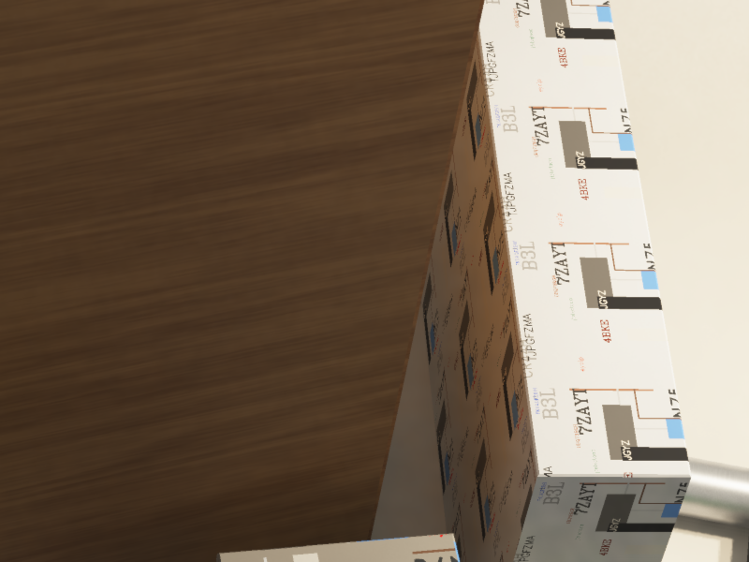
Q: Depth estimate for point <447, 271>, please. Measure in feet. Round it.
A: 4 feet
Q: Give me the range from the camera to point <584, 122>. Measure in feet. Round it.
A: 4 feet
Q: Give me the range from the camera to point <100, 4>. Measure in feet. Round it.
A: 3 feet
Q: Depth reading at point <447, 209>, in feet? Round it.
A: 4 feet
Q: Find the distance between point <553, 541> and the camera. Measure in feet. Round it.
A: 4 feet
Q: Looking at this photo, is point <718, 116> farther from the camera than point <166, 421>?
A: yes
